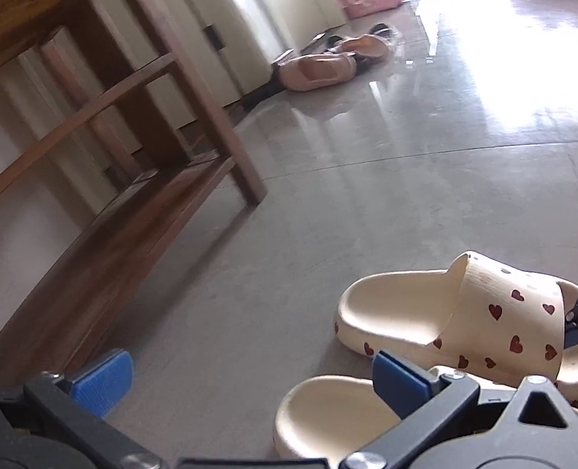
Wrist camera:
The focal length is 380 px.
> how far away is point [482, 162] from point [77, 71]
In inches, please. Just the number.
27.9
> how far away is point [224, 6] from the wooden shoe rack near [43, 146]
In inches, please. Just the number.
44.7
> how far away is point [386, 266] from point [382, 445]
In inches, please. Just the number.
13.2
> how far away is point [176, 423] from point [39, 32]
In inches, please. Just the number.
24.9
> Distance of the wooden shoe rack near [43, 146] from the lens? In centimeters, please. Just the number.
31.2
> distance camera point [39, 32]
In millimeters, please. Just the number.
470
